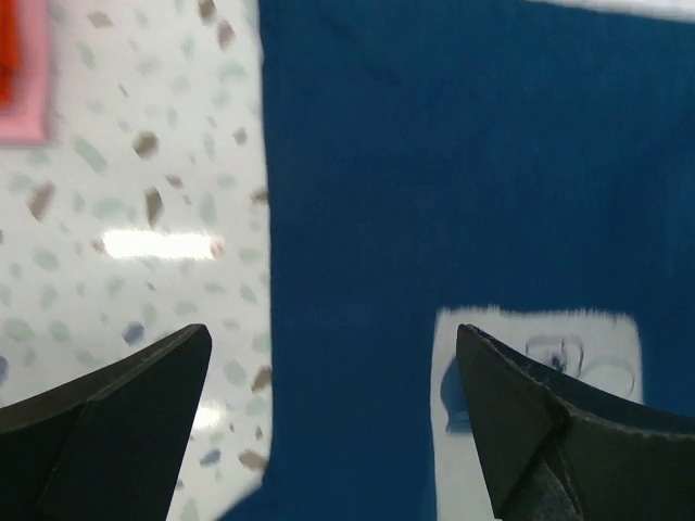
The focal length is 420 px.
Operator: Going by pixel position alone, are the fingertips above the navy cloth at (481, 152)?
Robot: No
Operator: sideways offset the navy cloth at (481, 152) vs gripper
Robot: Right by 11.2 cm
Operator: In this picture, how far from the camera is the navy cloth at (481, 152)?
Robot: 33.8 cm
